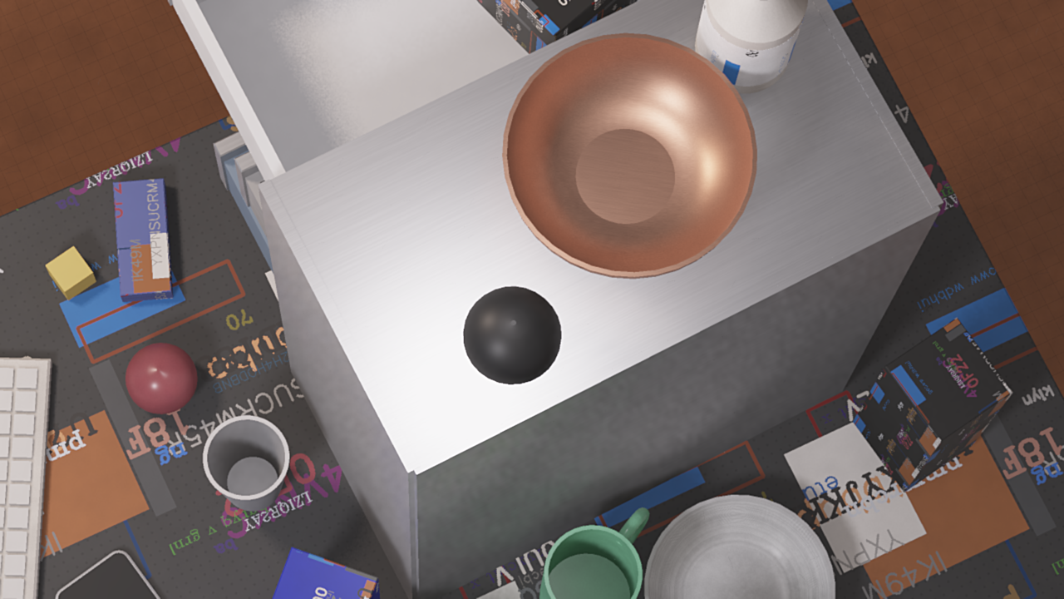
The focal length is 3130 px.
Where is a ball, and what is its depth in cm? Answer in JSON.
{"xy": [512, 335], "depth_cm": 196.3}
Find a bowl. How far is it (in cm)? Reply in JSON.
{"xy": [629, 155], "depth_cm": 205.8}
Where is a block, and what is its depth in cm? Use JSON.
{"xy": [71, 273], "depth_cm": 252.8}
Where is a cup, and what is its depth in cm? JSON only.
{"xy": [247, 462], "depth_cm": 251.6}
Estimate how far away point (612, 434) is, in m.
2.216
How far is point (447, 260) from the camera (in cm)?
203.9
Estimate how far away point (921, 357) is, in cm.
236.5
